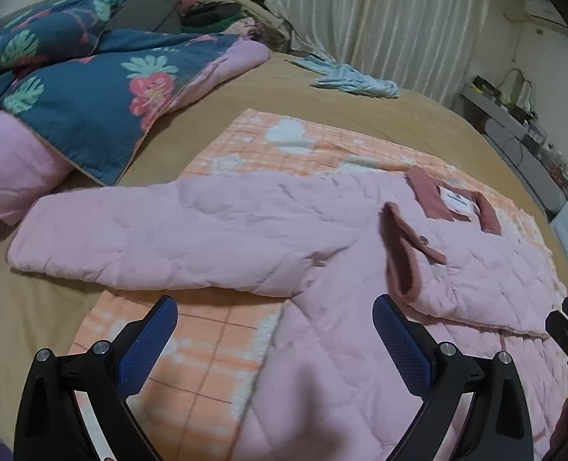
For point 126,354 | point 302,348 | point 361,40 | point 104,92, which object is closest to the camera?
point 126,354

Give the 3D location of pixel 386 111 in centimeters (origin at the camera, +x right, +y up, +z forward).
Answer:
(36.9, 42.4, 72.3)

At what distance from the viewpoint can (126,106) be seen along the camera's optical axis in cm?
31.6

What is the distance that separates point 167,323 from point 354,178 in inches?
12.96

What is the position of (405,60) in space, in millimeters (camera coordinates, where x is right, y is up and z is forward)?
(1276, 1750, 1769)

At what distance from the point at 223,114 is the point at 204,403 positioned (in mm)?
563

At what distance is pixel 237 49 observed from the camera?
2.669 feet

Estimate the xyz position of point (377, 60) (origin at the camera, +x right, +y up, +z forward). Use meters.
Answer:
(0.976, 1.740, 1.864)

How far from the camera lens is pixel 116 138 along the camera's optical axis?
0.313 metres

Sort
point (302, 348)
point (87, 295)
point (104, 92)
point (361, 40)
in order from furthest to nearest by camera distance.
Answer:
point (361, 40) → point (104, 92) → point (87, 295) → point (302, 348)

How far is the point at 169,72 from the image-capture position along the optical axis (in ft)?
1.286

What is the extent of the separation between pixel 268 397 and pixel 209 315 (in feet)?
0.335

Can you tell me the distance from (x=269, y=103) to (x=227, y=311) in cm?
56.6

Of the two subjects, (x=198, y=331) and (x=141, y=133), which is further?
(x=141, y=133)

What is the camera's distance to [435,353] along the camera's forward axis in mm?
64

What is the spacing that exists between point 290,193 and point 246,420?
25.0cm

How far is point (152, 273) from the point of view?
200 millimetres

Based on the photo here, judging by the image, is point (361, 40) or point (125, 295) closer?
point (125, 295)

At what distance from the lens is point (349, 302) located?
0.212m

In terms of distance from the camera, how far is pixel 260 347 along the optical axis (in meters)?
0.202

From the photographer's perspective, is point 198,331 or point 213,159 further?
point 213,159

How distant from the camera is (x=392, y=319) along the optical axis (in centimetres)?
9.0

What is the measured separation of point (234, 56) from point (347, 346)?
99.4cm
